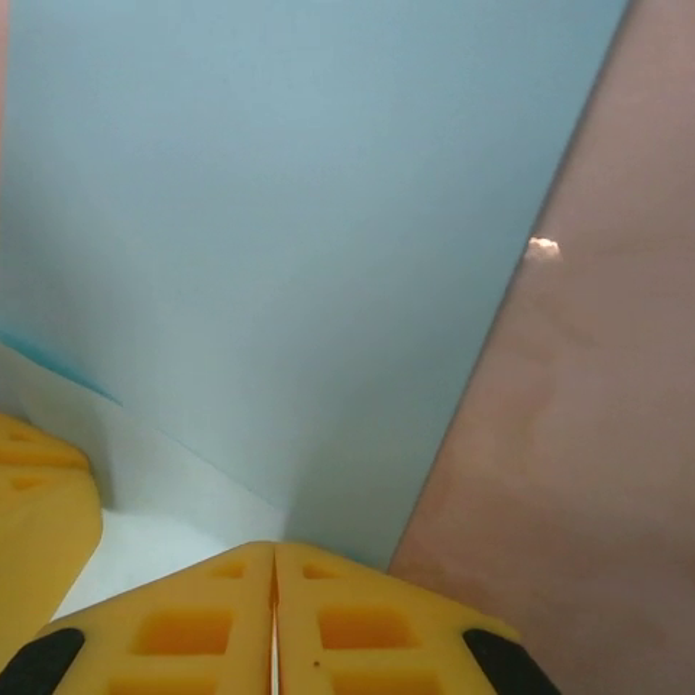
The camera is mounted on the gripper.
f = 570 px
the paper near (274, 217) fingertip range	56 mm
